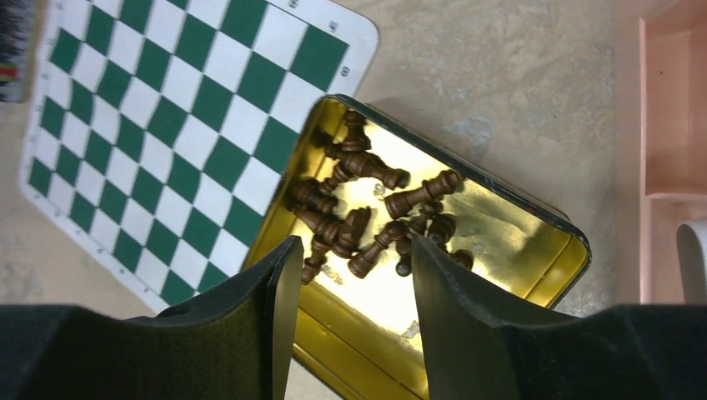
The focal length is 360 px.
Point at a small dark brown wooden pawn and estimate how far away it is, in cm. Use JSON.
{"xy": [364, 260], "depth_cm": 25.5}
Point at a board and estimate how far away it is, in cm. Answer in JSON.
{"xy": [183, 82], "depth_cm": 31.2}
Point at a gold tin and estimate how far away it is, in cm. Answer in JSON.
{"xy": [357, 337], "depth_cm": 28.3}
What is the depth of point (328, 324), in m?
0.290
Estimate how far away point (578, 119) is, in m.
0.212
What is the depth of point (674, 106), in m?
0.185
